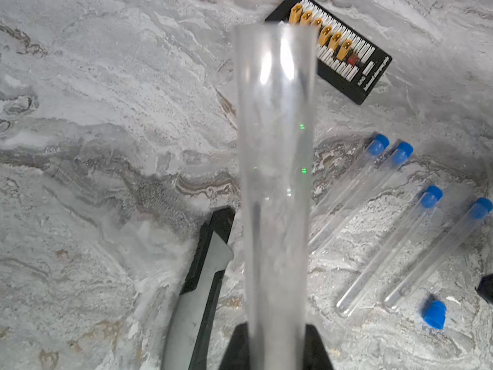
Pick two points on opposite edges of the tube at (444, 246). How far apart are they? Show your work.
Actual size ≈ 15.6 cm
Opposite edges: (386, 309), (489, 200)
Size in pixels = sqrt((489 - 386)^2 + (309 - 200)^2) = 150 px
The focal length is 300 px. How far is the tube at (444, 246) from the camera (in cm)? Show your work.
Depth = focal length * actual size / size in pixels = 300 * 15.6 / 150 = 31.2 cm
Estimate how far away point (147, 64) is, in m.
0.317
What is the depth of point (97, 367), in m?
0.227
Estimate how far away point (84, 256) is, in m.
0.249
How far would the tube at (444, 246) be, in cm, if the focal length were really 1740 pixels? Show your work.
Depth = focal length * actual size / size in pixels = 1740 * 15.6 / 150 = 181.0 cm
